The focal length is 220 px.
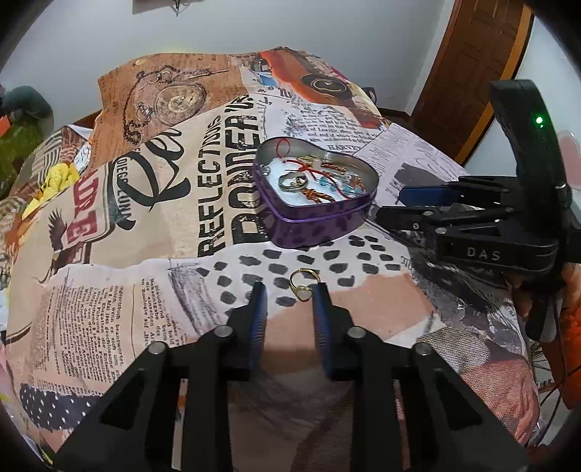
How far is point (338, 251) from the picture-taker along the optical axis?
0.480ft

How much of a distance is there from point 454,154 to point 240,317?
6.747 ft

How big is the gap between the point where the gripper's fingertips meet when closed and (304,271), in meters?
0.015

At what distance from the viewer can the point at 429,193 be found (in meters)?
0.172

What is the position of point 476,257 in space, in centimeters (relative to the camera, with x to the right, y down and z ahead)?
(9.9, 1.3, 8.8)

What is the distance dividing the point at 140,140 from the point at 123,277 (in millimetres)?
384

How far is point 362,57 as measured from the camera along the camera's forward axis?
48.54 inches

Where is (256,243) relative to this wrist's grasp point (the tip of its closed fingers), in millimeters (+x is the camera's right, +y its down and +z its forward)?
(-22, -28, 10)

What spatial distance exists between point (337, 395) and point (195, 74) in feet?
2.096

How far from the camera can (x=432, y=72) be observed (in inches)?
51.15

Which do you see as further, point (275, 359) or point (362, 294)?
point (362, 294)

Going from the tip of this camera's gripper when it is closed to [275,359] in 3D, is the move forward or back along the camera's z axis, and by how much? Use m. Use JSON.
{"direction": "back", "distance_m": 0.035}

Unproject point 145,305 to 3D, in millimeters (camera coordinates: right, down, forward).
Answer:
(-90, 44, 112)

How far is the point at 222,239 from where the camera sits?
0.466 feet

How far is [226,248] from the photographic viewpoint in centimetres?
13.7

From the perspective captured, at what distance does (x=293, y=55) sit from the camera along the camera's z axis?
575 mm

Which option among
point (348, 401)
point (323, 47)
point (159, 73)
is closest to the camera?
point (348, 401)

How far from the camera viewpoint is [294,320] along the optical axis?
0.111 m

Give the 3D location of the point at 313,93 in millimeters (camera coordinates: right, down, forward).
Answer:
(61, -391, 534)

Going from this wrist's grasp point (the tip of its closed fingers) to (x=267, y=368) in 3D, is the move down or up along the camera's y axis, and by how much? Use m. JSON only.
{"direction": "down", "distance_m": 0.029}

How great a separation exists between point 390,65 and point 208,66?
1.662 meters

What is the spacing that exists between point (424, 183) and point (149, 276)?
0.924 ft

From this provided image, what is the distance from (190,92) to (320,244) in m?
0.499

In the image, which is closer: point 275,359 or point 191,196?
point 275,359

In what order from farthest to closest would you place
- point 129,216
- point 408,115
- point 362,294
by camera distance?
point 408,115 → point 129,216 → point 362,294

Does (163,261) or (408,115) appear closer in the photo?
(163,261)

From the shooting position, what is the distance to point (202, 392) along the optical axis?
0.049 m
